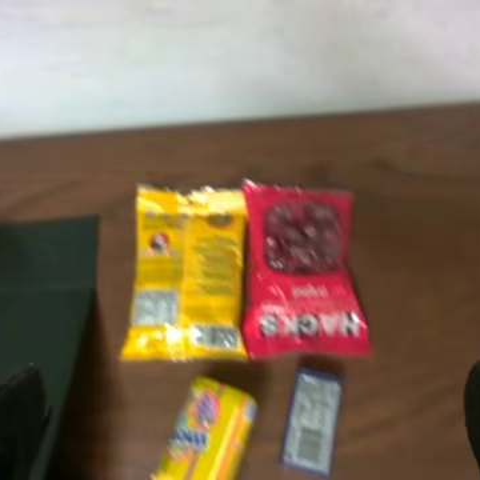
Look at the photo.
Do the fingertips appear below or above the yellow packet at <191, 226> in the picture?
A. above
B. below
B

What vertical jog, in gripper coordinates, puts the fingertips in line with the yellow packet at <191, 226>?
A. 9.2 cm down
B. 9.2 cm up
A

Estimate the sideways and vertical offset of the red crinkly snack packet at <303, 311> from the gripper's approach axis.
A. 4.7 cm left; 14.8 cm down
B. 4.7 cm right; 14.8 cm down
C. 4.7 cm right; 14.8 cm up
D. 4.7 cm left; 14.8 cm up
B

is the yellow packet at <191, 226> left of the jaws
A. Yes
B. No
A

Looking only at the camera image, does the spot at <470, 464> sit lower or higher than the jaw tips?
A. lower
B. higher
A

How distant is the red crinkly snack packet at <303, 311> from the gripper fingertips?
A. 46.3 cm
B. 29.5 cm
B

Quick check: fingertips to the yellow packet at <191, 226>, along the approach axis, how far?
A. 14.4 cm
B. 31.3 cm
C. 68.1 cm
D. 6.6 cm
B

